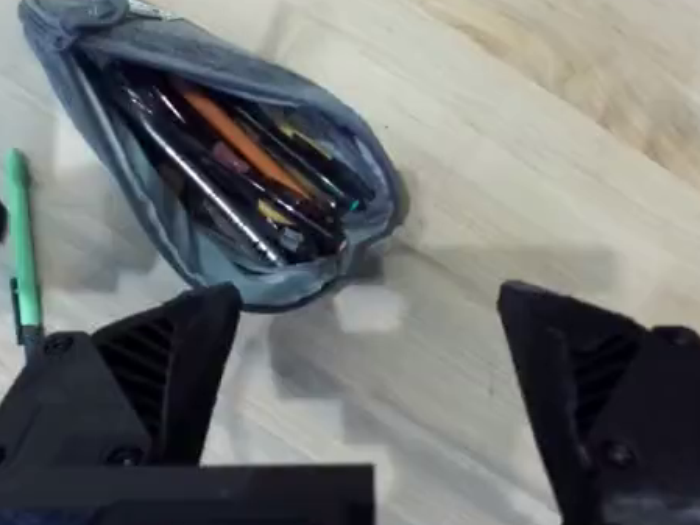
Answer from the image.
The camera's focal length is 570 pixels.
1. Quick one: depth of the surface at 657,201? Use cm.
36.0cm, roughly.
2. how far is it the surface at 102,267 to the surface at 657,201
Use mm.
They're about 360mm apart.
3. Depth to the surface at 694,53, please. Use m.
Approximately 0.356m.
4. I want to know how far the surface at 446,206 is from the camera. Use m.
That's 0.364m.
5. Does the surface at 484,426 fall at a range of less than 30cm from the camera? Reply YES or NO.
NO.
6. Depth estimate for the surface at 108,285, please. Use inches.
That's 14.7in.
